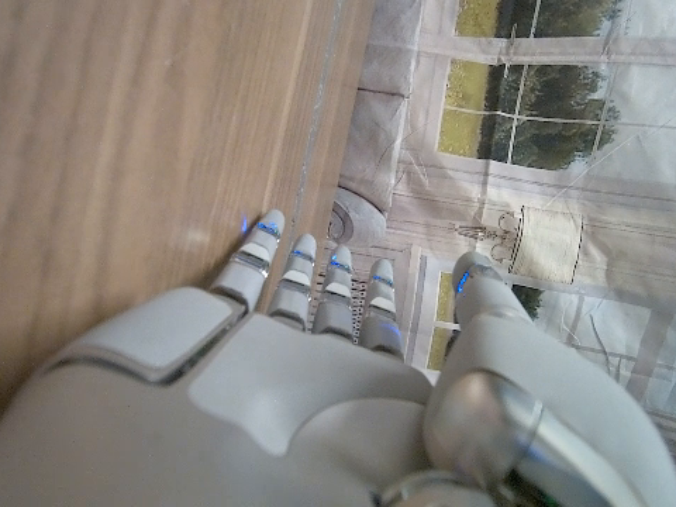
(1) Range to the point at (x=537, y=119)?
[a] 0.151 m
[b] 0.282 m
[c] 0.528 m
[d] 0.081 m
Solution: [c] 0.528 m
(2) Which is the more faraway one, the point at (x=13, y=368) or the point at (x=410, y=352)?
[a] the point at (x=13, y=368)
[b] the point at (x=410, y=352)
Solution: [b] the point at (x=410, y=352)
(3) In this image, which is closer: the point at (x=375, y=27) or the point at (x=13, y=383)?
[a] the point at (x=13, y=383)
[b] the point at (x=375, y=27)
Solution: [a] the point at (x=13, y=383)
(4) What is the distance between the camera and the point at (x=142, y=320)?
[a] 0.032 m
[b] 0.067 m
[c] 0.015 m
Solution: [b] 0.067 m
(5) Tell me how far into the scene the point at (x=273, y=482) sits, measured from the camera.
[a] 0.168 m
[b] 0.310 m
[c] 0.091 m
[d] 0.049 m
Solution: [d] 0.049 m
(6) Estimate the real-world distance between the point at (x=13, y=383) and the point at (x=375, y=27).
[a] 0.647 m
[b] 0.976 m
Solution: [a] 0.647 m
